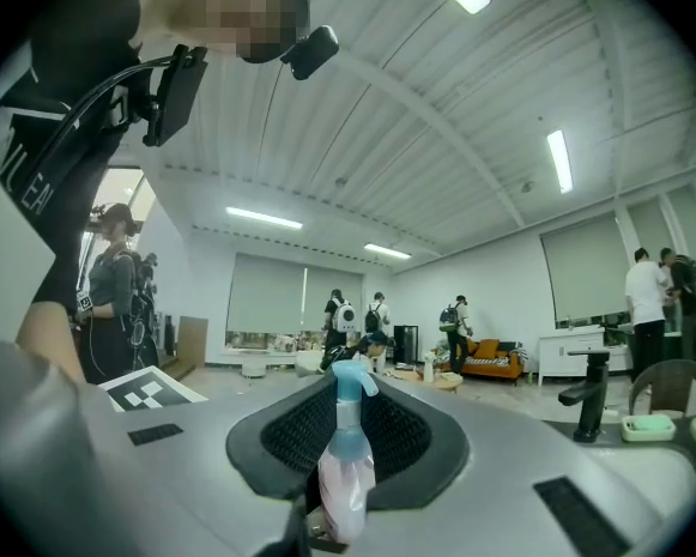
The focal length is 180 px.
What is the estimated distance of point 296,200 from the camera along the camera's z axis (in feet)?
8.34

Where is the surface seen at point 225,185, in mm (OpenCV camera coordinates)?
(-1639, -1276, 2017)

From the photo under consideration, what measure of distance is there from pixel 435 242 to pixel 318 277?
3007mm

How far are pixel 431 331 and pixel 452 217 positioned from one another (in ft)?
8.84

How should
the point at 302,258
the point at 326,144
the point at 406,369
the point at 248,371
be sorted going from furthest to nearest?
the point at 302,258 > the point at 248,371 > the point at 406,369 > the point at 326,144

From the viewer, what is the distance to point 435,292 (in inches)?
166.56

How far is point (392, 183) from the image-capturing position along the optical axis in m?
2.31

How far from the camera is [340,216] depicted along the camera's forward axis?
9.452 feet

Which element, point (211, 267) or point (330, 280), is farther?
point (330, 280)

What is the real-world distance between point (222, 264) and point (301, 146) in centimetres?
307.3

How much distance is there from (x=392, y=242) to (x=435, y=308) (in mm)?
1939

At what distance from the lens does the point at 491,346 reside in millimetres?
2684

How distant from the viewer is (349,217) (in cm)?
295.3

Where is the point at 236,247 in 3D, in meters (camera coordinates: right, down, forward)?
(-2.532, -0.727, 3.707)

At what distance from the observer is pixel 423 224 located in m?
3.25

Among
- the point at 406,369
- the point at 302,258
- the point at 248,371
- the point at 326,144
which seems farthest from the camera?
the point at 302,258

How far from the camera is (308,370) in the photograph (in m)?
3.00

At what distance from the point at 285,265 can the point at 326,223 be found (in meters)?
1.63

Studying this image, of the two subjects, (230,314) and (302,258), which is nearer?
(230,314)

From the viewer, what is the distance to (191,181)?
1.79m

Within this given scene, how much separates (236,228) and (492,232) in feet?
17.39

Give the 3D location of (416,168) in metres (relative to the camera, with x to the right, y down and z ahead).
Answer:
(0.857, -1.394, 2.011)
